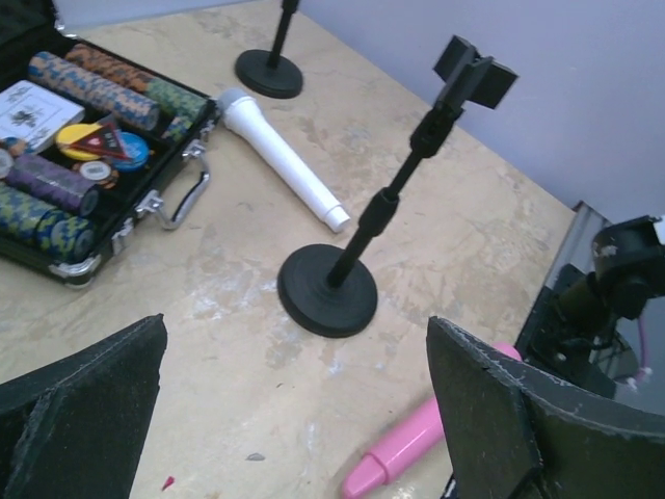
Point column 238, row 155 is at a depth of 55.9 centimetres.
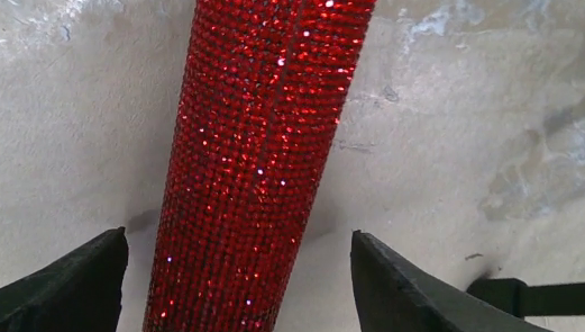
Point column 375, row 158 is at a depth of 15.4 centimetres.
